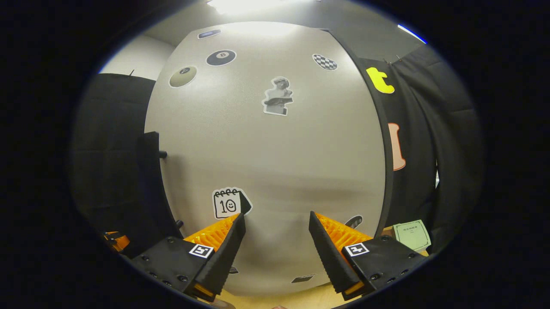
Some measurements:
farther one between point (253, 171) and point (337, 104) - Point (337, 104).
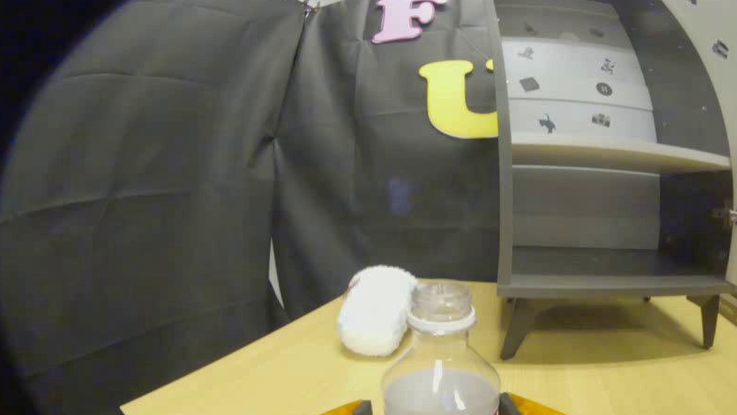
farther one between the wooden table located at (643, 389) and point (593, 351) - Point (593, 351).
